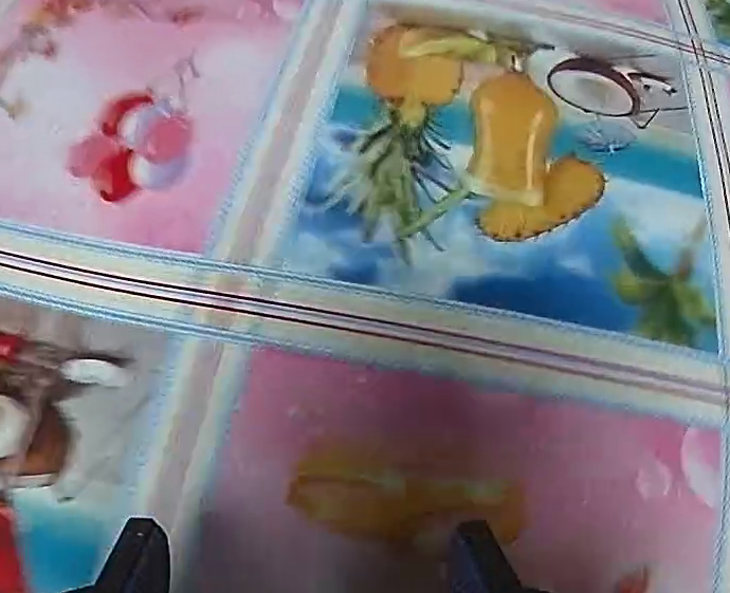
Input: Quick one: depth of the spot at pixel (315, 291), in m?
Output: 0.169
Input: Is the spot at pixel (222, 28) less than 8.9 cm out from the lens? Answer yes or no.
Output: no
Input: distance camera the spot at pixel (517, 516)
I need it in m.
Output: 0.140
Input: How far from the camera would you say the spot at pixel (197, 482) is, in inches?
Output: 5.7
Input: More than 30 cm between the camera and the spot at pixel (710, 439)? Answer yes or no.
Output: no
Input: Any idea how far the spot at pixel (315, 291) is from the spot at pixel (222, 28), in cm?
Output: 11.8
